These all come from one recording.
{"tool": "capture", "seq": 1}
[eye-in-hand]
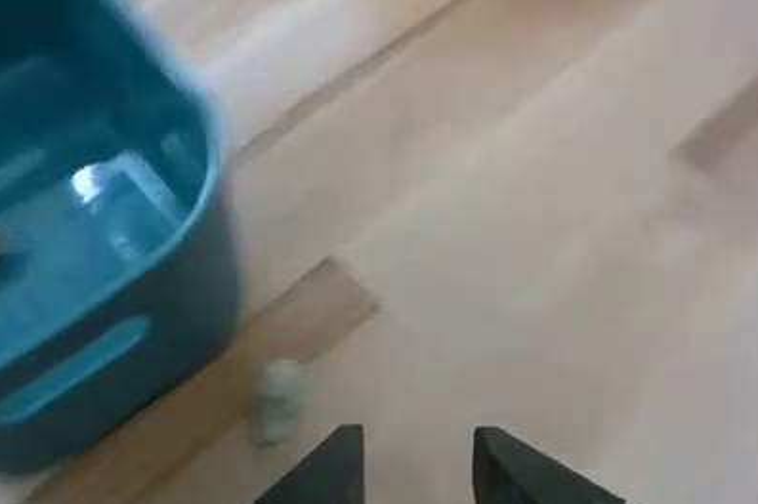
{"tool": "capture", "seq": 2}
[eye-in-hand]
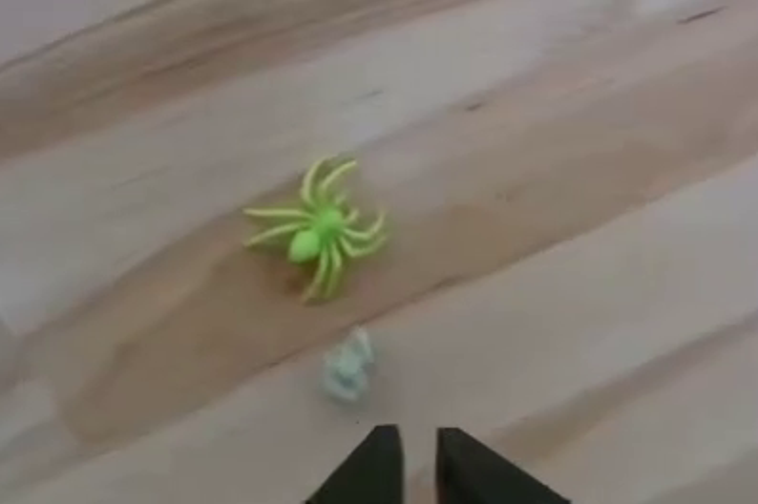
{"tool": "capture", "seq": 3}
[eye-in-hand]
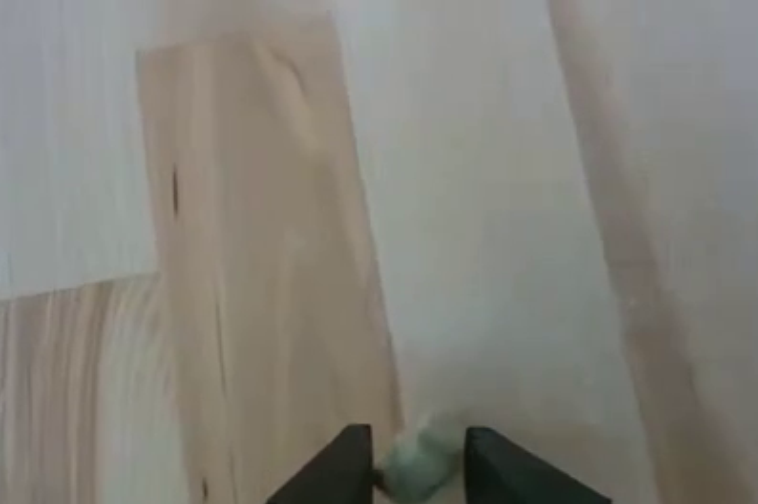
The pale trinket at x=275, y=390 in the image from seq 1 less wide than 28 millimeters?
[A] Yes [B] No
[A] Yes
